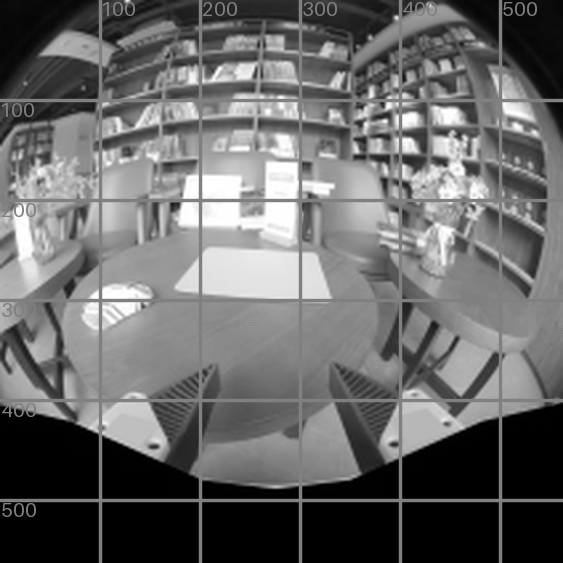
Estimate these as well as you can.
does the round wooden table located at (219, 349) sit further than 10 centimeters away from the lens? Yes.
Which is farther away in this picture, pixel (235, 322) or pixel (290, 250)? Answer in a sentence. That's pixel (290, 250).
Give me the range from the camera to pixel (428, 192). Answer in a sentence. It's about 42.0 centimeters away.
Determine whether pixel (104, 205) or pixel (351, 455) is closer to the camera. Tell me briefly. Going with pixel (351, 455).
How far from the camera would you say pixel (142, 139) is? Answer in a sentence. I'd say 165.4 centimeters.
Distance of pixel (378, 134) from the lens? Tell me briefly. Maybe 273.6 centimeters.
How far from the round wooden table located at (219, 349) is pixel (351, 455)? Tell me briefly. 60.8 centimeters
